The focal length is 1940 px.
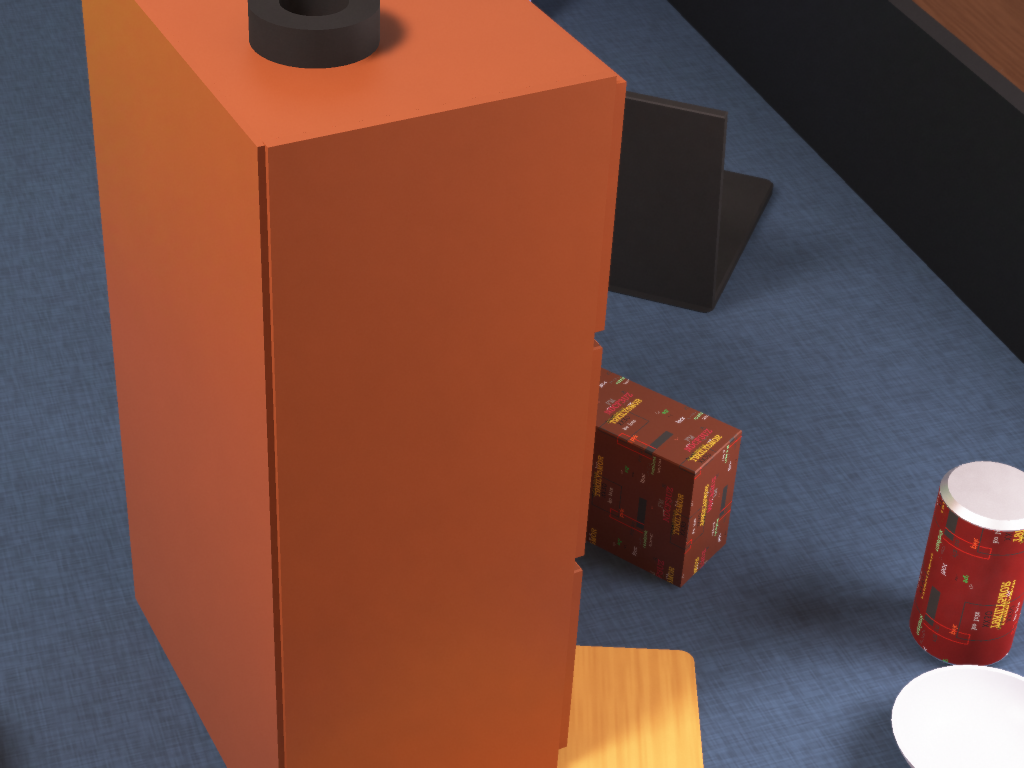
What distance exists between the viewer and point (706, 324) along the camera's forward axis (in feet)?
5.07

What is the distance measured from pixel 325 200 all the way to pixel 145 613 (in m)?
0.48

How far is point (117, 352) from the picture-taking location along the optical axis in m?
1.13

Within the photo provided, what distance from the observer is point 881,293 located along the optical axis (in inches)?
62.74

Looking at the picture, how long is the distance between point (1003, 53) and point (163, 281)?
287.8cm

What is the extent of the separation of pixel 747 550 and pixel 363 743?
1.224 feet

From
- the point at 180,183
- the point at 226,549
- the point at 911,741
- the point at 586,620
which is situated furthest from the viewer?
the point at 586,620

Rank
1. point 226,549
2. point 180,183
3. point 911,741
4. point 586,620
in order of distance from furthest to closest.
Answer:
1. point 586,620
2. point 911,741
3. point 226,549
4. point 180,183

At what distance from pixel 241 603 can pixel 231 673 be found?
7.3 cm

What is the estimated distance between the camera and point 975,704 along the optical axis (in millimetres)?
1197

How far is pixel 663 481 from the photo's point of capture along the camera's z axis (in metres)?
1.25

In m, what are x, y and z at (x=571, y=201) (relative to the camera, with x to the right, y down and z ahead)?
(0.028, -0.085, 0.908)

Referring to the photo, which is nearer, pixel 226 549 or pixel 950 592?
pixel 226 549

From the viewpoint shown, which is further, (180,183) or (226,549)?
(226,549)

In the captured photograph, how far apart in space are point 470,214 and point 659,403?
0.43m

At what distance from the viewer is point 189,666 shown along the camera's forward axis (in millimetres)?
1161

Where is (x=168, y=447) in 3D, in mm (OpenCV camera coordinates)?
(-190, 35, 1076)

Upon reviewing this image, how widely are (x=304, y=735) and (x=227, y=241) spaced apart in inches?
11.30

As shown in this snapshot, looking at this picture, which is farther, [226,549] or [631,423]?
[631,423]

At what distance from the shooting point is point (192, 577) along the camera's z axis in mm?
1100

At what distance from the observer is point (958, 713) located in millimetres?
1195

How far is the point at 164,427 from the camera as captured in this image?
3.520 ft

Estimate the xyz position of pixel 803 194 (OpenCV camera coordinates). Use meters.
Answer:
(0.258, -0.168, 1.720)
